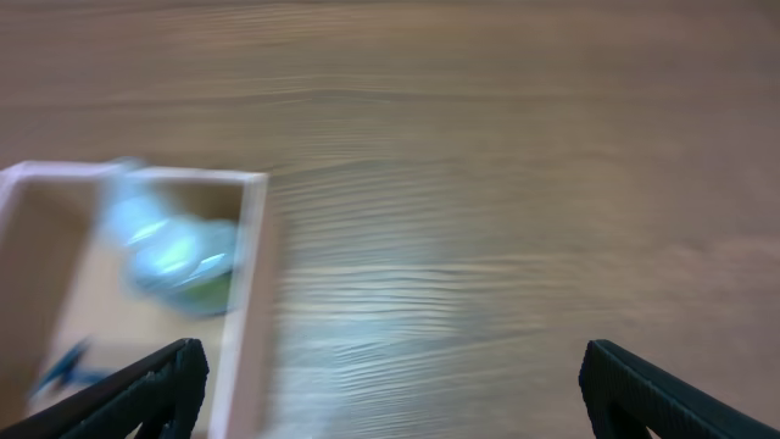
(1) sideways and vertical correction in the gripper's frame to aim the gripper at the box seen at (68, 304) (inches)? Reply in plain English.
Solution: The alignment correction needed for the box seen at (68, 304) in the gripper's frame is 11.4 inches left and 5.8 inches down.
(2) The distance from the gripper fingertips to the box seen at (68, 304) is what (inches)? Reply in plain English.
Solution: The Euclidean distance from the gripper fingertips to the box seen at (68, 304) is 15.3 inches.
